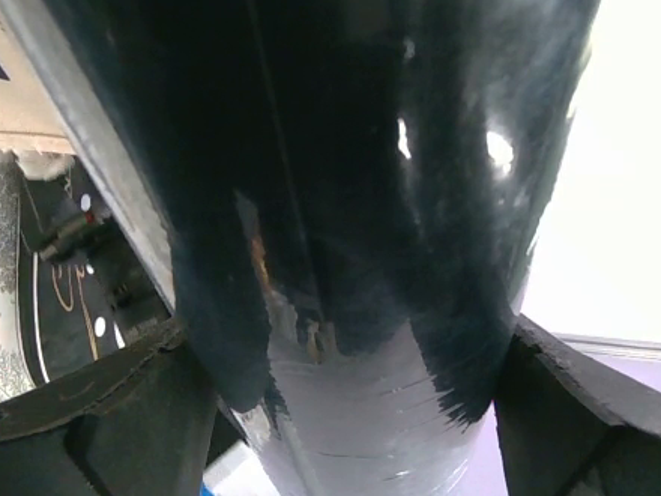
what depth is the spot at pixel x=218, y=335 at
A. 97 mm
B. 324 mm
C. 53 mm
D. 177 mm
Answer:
A
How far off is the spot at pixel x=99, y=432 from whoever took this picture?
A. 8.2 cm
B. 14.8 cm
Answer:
A
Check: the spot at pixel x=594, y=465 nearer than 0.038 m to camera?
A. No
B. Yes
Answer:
A
